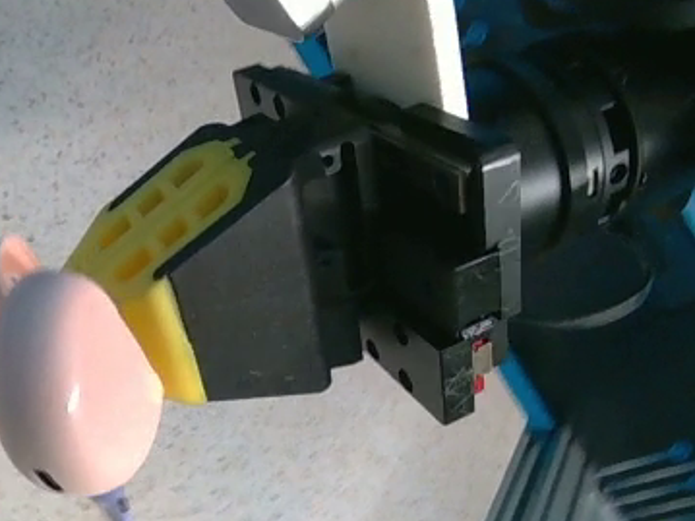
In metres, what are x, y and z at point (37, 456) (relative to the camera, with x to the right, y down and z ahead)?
(-0.056, 0.036, 0.130)

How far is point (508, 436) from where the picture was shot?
0.71 m

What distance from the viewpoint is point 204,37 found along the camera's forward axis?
1.990 ft

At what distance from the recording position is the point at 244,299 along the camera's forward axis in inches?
6.57

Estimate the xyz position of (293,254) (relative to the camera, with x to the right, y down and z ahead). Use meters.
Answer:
(-0.012, -0.001, 0.169)

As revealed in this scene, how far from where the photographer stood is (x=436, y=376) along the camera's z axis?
0.578ft

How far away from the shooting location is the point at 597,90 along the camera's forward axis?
20.8 centimetres

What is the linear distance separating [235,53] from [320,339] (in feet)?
1.63

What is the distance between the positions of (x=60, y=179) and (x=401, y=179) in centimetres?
31.0

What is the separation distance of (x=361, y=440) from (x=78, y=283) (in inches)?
16.56

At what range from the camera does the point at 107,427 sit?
0.14 meters

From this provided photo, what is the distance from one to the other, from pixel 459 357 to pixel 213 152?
0.253 feet

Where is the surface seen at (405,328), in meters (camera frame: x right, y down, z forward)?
(0.013, 0.016, 0.181)

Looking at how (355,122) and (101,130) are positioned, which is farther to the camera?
(101,130)

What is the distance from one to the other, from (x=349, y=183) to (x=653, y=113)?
8.8cm

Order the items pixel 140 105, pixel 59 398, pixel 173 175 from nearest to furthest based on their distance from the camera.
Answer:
pixel 59 398 < pixel 173 175 < pixel 140 105

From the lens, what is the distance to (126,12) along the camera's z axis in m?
0.54

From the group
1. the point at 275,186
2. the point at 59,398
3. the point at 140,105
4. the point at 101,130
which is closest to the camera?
the point at 59,398

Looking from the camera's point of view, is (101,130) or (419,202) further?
(101,130)

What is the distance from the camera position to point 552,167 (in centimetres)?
19.8

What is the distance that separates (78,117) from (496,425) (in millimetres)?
452

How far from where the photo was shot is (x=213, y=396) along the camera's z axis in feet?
0.57

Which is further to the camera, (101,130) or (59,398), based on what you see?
(101,130)
